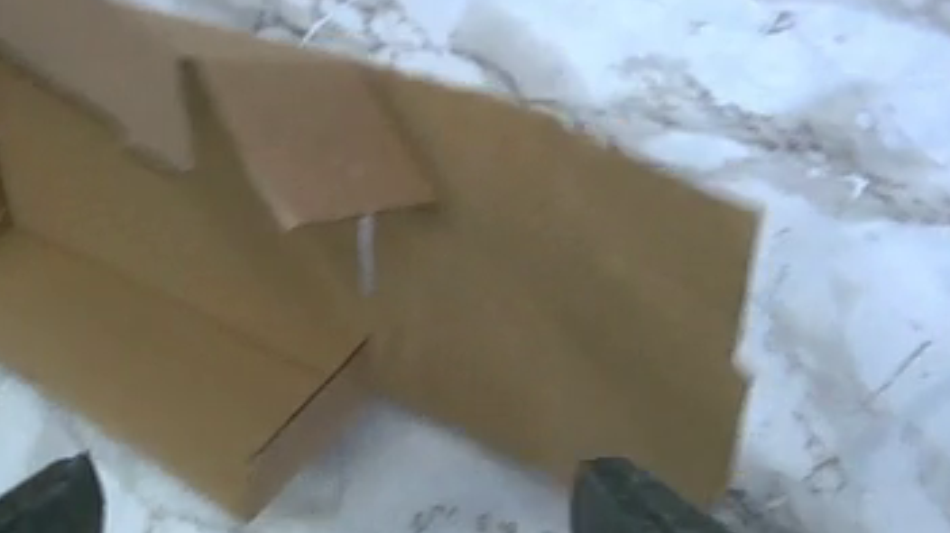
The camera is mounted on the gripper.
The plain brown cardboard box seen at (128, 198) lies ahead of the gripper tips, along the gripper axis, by 16.5 centimetres.
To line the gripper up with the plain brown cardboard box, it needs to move 6.9 centimetres to the left.
